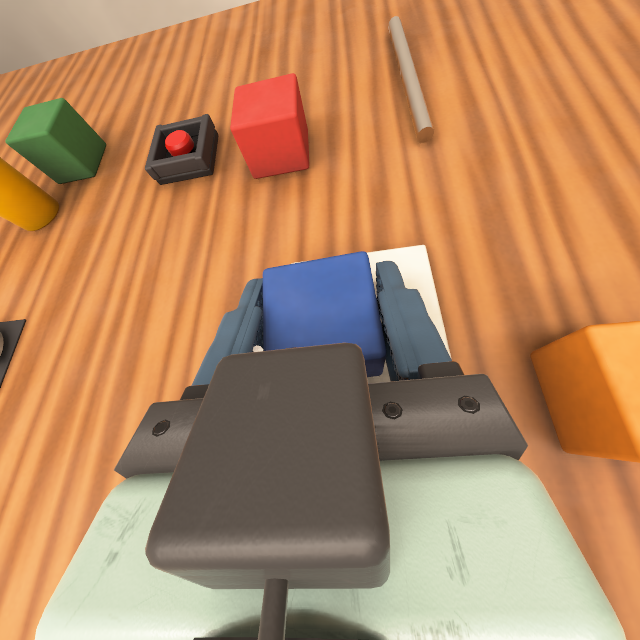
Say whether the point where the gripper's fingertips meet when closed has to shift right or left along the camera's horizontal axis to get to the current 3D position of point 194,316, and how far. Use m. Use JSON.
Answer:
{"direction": "left", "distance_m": 0.101}

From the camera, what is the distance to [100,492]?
17.9cm

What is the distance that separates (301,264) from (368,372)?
0.066m

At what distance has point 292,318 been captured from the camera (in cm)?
13.0

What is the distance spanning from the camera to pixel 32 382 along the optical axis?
220 mm

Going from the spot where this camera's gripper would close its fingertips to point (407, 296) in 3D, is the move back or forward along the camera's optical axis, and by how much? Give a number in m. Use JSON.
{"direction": "back", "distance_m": 0.041}

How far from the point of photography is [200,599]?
4.5 centimetres

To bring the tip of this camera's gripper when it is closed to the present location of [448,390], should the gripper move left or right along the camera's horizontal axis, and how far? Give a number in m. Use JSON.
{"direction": "right", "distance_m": 0.030}

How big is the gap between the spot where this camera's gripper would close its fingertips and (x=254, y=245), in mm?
105

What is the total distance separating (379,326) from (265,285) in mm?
61

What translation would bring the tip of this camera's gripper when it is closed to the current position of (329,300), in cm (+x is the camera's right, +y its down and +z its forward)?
(0.3, 0.7, -2.7)

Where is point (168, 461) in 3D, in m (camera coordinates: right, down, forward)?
(-0.036, 0.034, 0.066)

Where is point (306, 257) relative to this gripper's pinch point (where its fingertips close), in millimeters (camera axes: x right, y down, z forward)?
(-12, -33, 61)

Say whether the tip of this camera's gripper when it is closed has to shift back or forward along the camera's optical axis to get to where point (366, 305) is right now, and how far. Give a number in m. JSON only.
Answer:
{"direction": "back", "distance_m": 0.032}

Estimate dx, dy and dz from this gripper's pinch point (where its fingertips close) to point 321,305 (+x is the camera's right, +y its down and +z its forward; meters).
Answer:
(-0.001, 0.010, -0.028)

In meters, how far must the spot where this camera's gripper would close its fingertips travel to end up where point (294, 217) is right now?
0.109

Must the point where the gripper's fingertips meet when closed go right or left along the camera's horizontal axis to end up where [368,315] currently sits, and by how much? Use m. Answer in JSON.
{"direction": "right", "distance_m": 0.020}

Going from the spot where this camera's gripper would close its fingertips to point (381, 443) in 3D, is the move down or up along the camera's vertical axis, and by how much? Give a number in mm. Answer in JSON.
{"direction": "down", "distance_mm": 44}

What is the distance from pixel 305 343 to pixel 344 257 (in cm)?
4.8

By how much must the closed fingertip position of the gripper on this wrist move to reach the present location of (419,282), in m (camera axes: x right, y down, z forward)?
(0.066, -0.009, 0.028)
